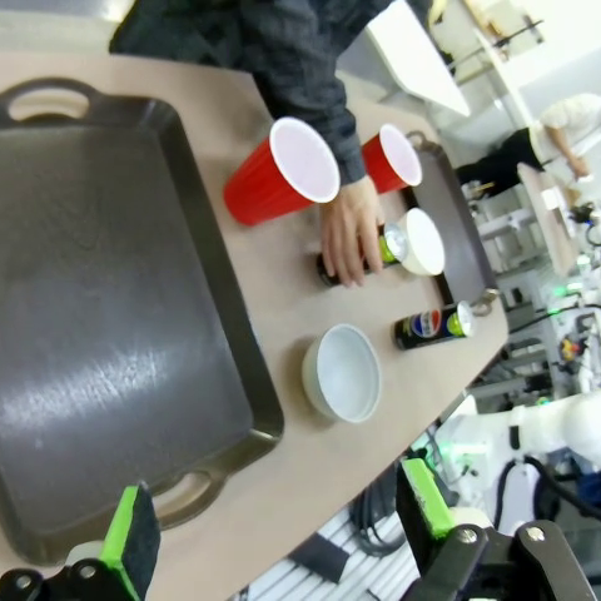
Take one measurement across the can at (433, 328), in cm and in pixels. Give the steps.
True size ~ 4.7 cm
Opposite edges: (430, 311), (437, 343)
Size in the image = sqrt((437 - 430)**2 + (343 - 311)**2) = 33 px
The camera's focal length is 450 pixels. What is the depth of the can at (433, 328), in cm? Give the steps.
Depth = focal length * true size / size in the image = 450 * 4.7 / 33 = 64.1 cm
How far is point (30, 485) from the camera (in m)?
0.310
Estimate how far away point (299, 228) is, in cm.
58.8
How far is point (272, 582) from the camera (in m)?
0.618
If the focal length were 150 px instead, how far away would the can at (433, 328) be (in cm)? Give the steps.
Depth = focal length * true size / size in the image = 150 * 4.7 / 33 = 21.4 cm
